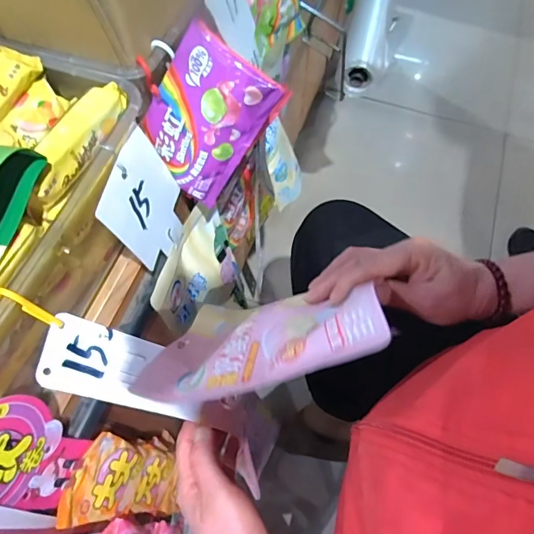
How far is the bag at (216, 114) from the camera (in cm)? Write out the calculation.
Edges: (262, 71), (180, 187)
Real size ~ 13.6 cm
Apparent size = sqrt((262 - 180)**2 + (187 - 71)**2) = 142 px
Focal length ~ 430 px
Distance = focal length * real size / apparent size = 430 * 13.6 / 142 = 41.2 cm
